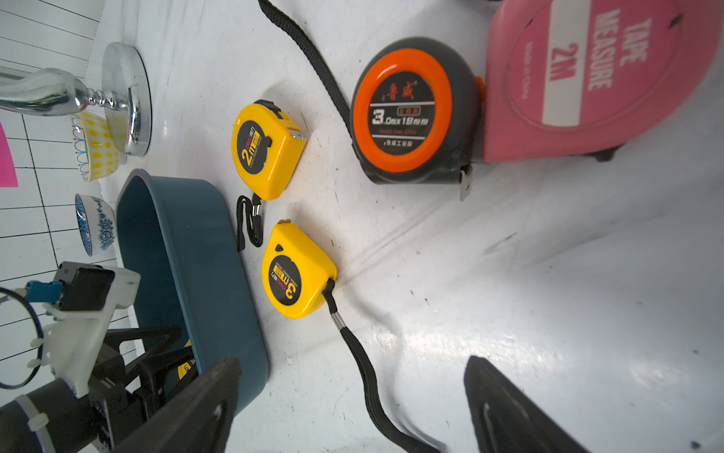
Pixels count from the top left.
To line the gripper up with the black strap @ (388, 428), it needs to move 23mm to the right.
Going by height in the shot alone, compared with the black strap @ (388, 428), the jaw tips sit higher.
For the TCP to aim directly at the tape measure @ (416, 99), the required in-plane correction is 25mm to the right and 85mm up.
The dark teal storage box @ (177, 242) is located 191mm from the end effector's fingertips.
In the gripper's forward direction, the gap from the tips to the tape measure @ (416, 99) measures 50mm.
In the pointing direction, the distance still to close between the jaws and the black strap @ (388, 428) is 30mm.
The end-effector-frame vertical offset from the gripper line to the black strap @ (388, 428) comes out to 95mm down.
